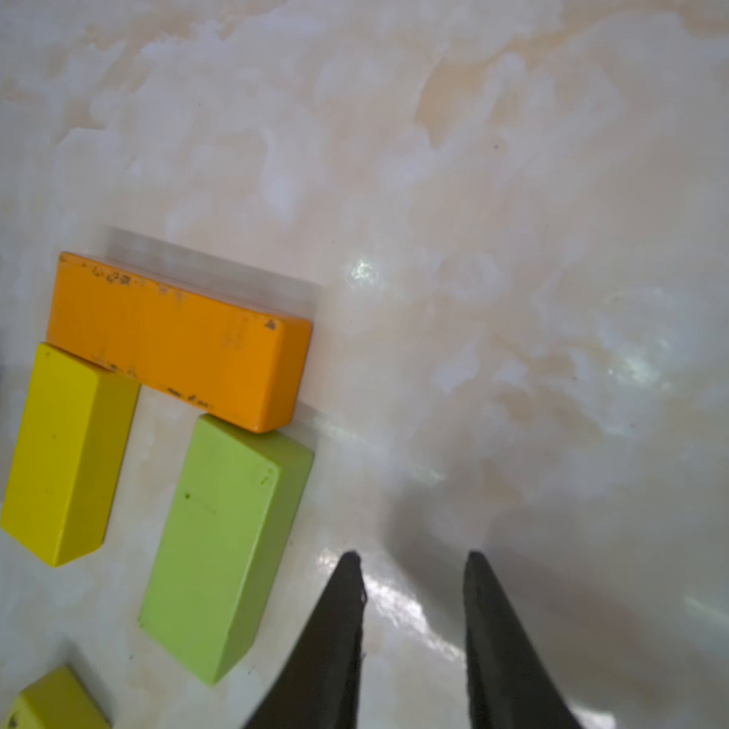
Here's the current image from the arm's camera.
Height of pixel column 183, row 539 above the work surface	0.015 m
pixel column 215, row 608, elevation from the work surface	0.015 m
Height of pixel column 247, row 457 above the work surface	0.015 m
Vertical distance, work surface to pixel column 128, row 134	0.000 m
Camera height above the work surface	0.102 m
